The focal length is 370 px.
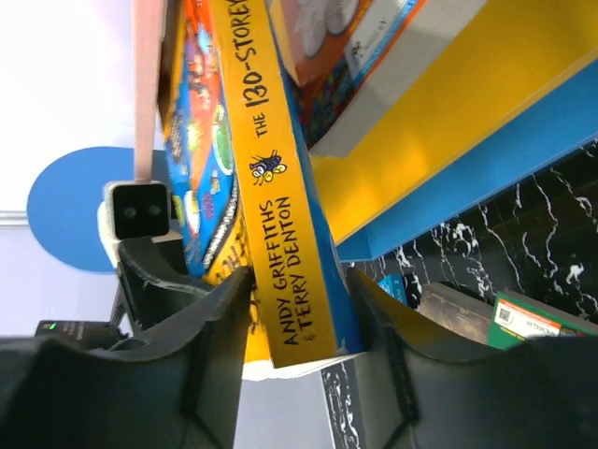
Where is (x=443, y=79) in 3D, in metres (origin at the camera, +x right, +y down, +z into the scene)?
(0.131, -0.139, 0.338)

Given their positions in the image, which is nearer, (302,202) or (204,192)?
(302,202)

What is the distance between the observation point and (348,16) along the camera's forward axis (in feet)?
0.62

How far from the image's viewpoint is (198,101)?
0.581 feet

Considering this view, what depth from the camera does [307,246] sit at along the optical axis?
0.11 m

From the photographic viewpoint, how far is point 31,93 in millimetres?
530

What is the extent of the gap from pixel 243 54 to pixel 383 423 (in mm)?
125

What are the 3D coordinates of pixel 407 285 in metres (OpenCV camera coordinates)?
(0.173, 0.094, 0.600)

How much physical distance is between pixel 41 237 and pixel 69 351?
54.5cm

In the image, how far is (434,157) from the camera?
353 millimetres

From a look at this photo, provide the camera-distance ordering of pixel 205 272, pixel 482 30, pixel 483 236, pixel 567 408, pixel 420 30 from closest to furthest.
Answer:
pixel 567 408 → pixel 420 30 → pixel 205 272 → pixel 482 30 → pixel 483 236

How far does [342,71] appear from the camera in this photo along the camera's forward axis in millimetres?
207

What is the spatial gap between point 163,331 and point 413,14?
162 millimetres

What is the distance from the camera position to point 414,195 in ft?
1.88

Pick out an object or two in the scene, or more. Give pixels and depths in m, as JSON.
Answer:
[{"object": "yellow board", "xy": [448, 122], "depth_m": 0.335}]

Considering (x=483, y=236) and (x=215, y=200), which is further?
(x=483, y=236)

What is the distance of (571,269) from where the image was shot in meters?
0.37

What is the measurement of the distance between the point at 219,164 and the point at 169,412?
120 mm
